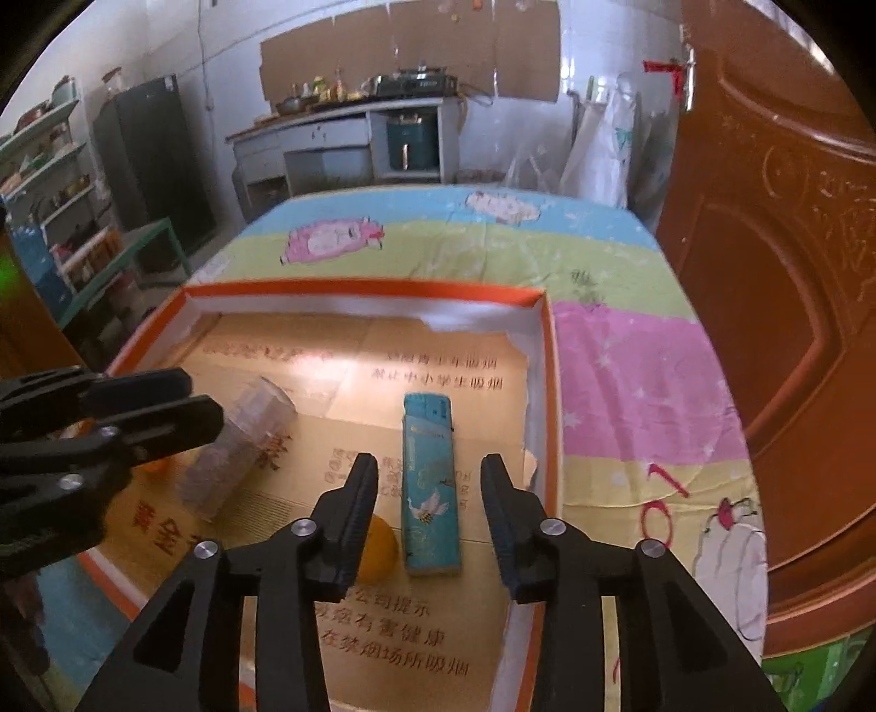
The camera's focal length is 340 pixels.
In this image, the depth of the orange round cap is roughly 116 millimetres.
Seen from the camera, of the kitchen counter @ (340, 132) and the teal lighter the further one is the kitchen counter.
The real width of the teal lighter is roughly 22 millimetres.
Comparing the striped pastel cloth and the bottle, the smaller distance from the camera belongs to the bottle.
